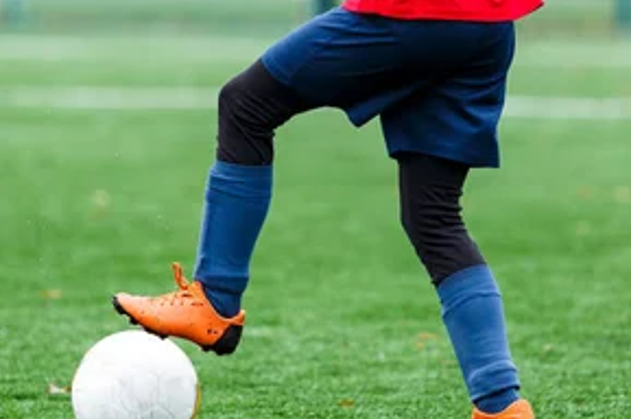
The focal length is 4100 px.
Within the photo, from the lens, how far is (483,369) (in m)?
9.17

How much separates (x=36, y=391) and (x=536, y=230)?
680cm

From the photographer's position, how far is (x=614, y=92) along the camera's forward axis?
3114 centimetres

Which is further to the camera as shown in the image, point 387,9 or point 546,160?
point 546,160

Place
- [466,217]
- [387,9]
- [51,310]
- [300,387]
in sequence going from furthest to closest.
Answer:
[466,217]
[51,310]
[300,387]
[387,9]

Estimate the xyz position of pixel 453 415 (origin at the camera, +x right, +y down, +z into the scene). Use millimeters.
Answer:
(348, 521, 10361)

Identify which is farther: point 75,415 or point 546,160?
point 546,160

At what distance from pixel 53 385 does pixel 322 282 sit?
151 inches

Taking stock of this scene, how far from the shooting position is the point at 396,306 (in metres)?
13.8

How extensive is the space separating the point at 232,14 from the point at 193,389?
3901 centimetres

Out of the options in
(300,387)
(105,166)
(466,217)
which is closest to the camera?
(300,387)

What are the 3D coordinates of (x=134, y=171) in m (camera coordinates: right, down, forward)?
(-0.96, -0.20, 21.65)

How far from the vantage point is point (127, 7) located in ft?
171

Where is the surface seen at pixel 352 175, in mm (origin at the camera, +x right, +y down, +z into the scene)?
(195, -178, 21514)

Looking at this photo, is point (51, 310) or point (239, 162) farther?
point (51, 310)

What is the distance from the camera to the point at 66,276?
15.0m

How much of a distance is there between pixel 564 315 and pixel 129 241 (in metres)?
3.69

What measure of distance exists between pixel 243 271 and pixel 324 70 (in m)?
0.60

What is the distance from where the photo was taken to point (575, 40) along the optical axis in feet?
141

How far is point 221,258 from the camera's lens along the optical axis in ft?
31.0

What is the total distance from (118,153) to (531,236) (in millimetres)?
6650

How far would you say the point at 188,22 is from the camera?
1881 inches

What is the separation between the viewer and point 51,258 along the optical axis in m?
15.8
